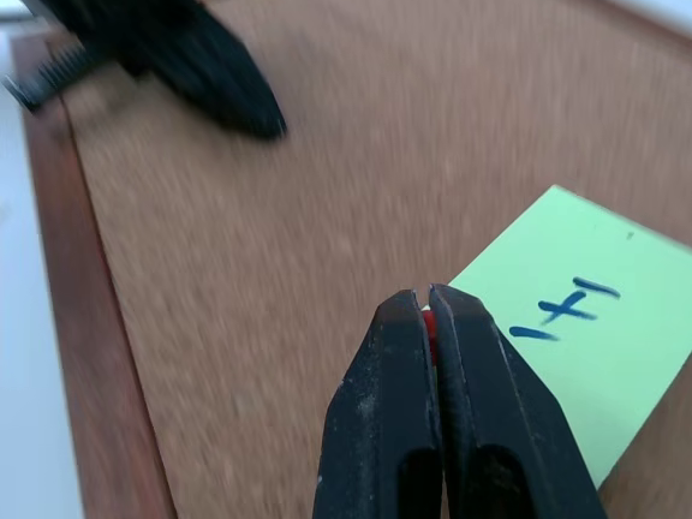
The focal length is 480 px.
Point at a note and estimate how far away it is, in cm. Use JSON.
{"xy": [602, 302], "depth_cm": 11.0}
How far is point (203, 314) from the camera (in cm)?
13.9
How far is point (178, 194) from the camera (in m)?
0.17
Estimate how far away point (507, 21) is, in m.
0.24
